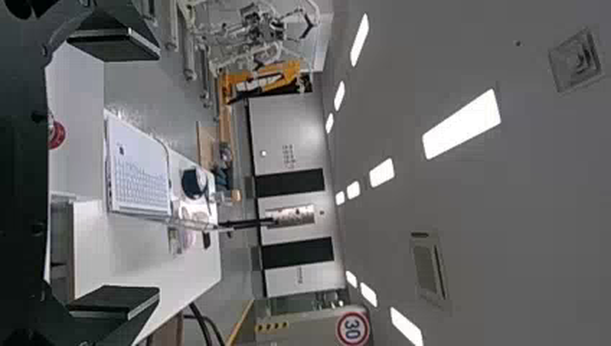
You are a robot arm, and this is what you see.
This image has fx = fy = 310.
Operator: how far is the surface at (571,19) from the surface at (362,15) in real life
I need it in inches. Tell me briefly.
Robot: distance from the surface at (362,15) to the surface at (571,19) is roughly 168.8 in
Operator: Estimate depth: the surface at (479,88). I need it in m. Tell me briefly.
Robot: In this image, the depth of the surface at (479,88) is roughly 2.456 m.
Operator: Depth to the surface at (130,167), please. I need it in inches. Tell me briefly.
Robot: The z-distance from the camera to the surface at (130,167) is 33.6 in.
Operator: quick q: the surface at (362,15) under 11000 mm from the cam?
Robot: Yes
